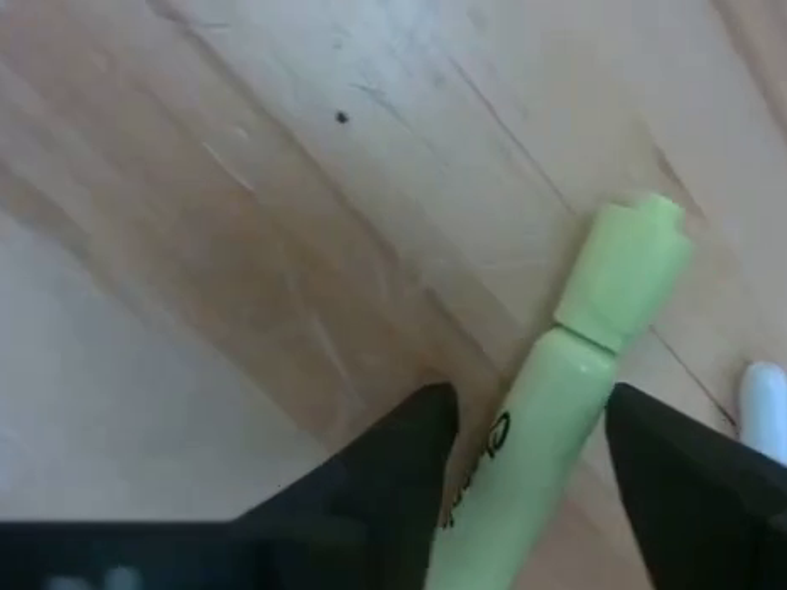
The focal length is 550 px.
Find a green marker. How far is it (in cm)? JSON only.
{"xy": [635, 251], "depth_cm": 8.8}
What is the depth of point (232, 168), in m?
0.08
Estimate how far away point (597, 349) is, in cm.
9.1
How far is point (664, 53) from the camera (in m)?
0.10
